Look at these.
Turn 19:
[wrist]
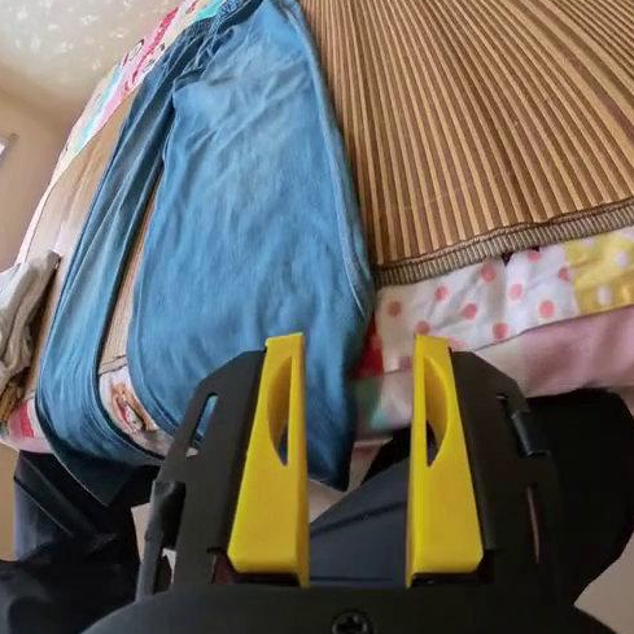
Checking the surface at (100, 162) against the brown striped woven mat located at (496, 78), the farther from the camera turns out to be the surface at (100, 162).
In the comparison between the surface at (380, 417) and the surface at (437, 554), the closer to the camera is the surface at (437, 554).
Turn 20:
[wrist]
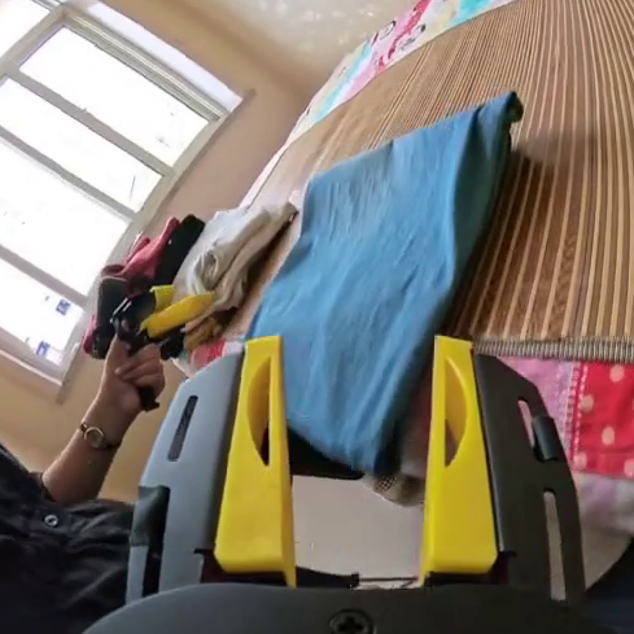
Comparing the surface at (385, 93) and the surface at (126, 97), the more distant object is the surface at (126, 97).
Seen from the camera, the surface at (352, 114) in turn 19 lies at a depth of 29 centimeters.
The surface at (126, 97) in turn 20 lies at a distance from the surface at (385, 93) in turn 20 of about 180 centimeters.
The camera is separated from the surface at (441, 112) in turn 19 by 23 centimeters.
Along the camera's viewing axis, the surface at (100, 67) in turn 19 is 145 centimeters out.
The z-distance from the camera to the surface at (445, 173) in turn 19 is 22 centimeters.
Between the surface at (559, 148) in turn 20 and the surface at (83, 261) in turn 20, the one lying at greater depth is the surface at (83, 261) in turn 20.
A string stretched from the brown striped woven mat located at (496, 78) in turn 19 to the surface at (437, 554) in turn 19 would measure 29 centimeters.
